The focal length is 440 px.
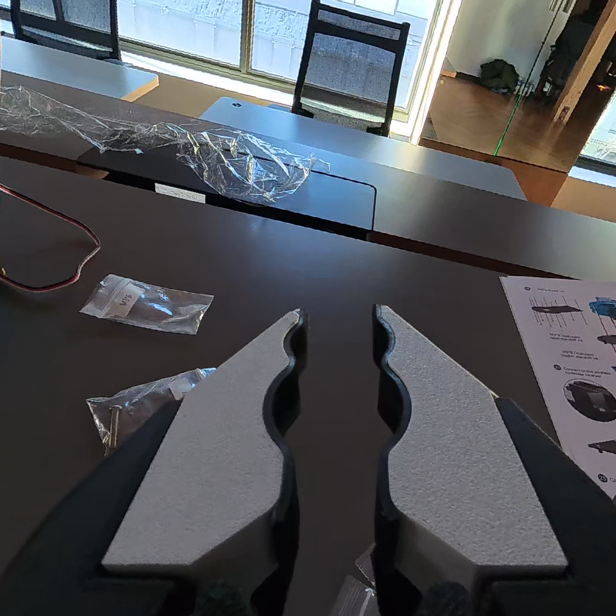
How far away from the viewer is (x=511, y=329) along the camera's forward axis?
1.034 feet

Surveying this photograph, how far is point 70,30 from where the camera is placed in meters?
2.229

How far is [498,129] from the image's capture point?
261.7 cm

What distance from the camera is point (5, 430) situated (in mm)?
201

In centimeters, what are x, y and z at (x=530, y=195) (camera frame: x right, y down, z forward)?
(144.7, -69.9, 281.9)

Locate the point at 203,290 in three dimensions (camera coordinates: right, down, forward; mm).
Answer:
(-65, -9, 296)

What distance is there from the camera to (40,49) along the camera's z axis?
6.205 feet

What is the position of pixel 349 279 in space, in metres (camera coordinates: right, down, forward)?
(0.034, -0.019, 0.331)

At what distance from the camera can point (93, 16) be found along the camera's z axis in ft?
7.207

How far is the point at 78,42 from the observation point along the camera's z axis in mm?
2249

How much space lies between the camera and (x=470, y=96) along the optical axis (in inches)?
100.83

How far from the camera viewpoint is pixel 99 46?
7.290 feet
